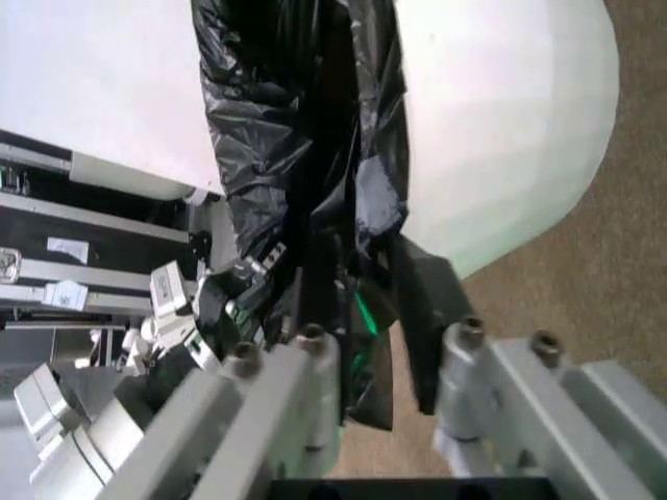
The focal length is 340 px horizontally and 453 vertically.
From this vantage point, how far off is point (413, 413)? 58.2 cm
